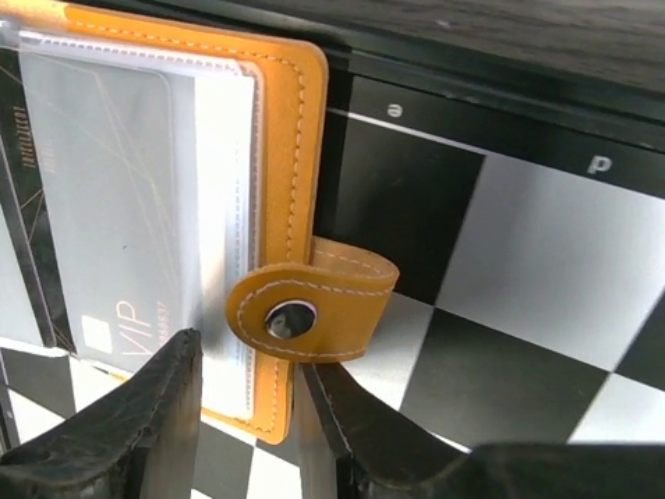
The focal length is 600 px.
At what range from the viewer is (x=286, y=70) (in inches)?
4.36

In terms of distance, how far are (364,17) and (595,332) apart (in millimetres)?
77

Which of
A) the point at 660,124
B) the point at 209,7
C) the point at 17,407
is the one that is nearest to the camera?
the point at 660,124

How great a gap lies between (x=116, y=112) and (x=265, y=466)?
112 millimetres

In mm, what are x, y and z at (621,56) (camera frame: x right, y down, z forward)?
(51, -34, 115)

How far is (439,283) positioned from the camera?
12.7 cm

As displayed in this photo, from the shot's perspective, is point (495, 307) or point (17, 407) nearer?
point (495, 307)

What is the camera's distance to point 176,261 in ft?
0.456

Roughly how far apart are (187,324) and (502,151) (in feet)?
0.275

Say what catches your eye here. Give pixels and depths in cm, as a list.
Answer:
- whitish-grey card [98, 194]: 13.6 cm

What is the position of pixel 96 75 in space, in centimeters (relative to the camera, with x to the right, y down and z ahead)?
(-4.9, -3.6, 12.1)

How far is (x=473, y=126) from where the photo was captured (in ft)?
0.360

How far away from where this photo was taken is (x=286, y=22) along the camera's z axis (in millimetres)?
114

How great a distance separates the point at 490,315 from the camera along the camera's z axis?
0.413 feet

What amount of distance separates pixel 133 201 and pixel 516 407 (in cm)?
9.6

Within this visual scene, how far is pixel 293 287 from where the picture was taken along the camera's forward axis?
123mm

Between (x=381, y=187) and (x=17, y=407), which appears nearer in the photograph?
(x=381, y=187)

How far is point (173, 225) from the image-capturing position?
0.134 metres
